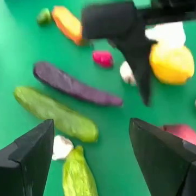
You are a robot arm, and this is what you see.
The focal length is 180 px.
Operator: Measure how far the lemon at (173, 64) is from the gripper's fingertips. Give it in cm.
Robot: about 20.5 cm
